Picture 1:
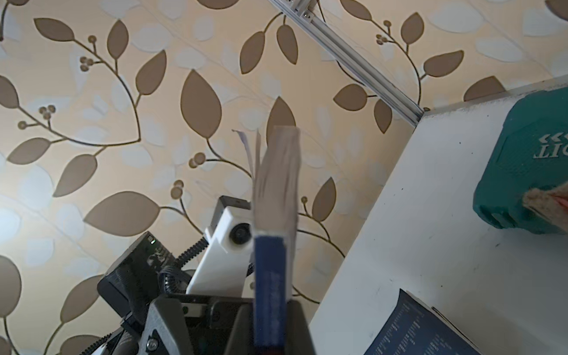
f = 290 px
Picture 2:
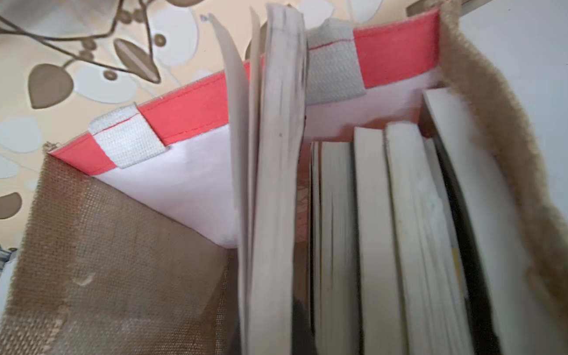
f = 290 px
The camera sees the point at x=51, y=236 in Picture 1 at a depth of 612 millimetres.
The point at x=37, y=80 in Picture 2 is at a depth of 365 millimetres.
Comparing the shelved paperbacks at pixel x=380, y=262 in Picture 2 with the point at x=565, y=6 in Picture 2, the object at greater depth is the point at x=565, y=6 in Picture 2.
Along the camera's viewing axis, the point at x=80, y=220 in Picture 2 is 186 millimetres out.
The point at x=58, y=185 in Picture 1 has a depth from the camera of 610 millimetres.
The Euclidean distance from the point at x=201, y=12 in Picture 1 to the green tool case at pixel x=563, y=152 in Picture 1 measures 699 millimetres.
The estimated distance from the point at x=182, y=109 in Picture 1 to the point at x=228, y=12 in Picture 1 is 252 millimetres.
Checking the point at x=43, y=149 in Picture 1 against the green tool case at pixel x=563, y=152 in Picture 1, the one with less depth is the green tool case at pixel x=563, y=152 in Picture 1.
